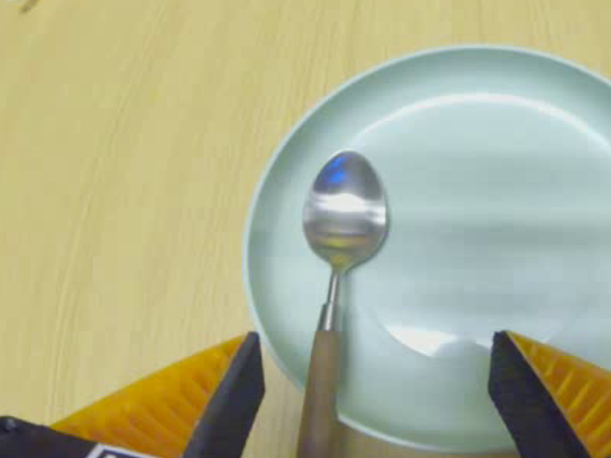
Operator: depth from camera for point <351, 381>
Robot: 207mm
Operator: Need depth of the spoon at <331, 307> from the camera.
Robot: 213mm
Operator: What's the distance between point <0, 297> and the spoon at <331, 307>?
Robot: 232mm
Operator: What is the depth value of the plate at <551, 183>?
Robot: 215mm
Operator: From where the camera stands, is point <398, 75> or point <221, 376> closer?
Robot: Point <221, 376>
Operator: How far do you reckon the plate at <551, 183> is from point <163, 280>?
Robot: 205mm
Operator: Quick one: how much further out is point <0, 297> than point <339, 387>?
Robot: 85mm
